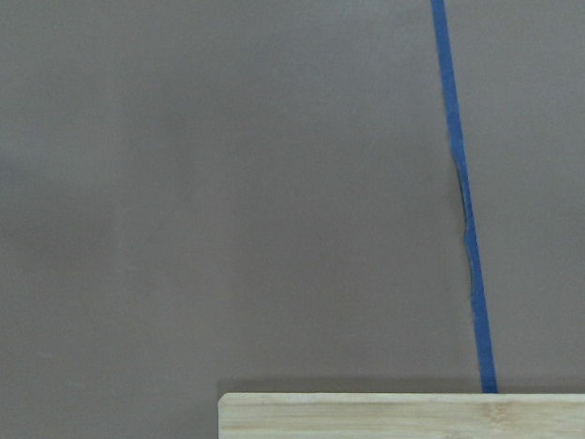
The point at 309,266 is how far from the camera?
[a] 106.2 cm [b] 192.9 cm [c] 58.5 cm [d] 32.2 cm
d
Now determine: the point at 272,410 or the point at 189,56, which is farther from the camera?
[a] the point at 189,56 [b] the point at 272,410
a
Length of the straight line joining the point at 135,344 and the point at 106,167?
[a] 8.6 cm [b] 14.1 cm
b
